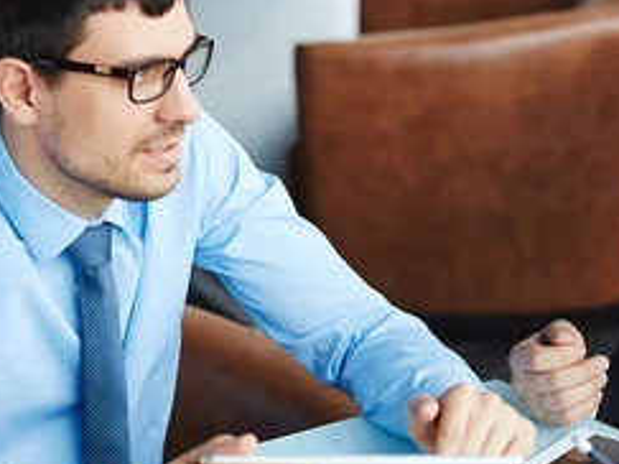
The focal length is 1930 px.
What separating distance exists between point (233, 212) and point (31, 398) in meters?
0.36

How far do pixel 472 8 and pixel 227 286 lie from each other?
7.52 ft

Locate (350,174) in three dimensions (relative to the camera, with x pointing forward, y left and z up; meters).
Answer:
(3.96, -0.08, 0.12)

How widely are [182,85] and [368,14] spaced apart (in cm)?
258

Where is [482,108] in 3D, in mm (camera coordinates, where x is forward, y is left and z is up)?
(3934, -354, 253)

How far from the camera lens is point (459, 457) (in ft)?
5.66

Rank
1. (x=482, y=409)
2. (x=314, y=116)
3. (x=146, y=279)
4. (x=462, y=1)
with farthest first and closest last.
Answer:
1. (x=462, y=1)
2. (x=314, y=116)
3. (x=146, y=279)
4. (x=482, y=409)

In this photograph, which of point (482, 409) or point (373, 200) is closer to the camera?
point (482, 409)

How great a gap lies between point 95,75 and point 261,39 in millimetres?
2405

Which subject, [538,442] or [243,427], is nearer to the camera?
[538,442]

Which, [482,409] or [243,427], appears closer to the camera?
[482,409]

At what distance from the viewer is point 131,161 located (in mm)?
2180

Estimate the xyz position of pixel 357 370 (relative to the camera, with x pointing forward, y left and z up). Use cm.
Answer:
(229, -6, -16)

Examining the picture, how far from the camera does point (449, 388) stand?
2.05 meters

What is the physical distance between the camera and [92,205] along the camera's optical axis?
226 centimetres

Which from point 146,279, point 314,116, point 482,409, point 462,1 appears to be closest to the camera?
point 482,409

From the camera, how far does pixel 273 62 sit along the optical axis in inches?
180

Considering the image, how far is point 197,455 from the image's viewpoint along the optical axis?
1.72 meters

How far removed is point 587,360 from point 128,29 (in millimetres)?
631

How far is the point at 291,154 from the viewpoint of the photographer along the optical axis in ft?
14.6

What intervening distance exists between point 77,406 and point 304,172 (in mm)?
1718

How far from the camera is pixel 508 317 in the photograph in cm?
421

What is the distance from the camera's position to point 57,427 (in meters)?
2.33
